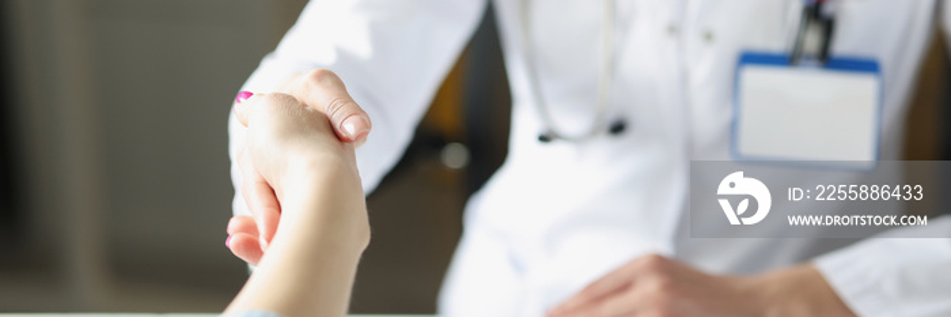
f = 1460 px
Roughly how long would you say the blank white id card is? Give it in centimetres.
10.3 cm.
